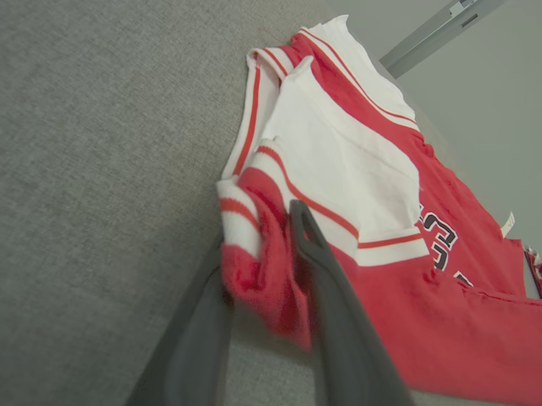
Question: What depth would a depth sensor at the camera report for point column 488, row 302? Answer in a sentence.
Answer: The depth is 235 mm.

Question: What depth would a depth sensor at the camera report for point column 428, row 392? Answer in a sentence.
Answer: The depth is 173 mm.

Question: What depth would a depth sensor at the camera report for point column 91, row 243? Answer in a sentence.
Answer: The depth is 93 mm.

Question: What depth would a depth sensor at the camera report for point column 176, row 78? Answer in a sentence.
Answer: The depth is 130 mm.

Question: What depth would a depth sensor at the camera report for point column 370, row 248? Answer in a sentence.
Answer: The depth is 165 mm.

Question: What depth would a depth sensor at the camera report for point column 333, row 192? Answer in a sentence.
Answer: The depth is 156 mm.

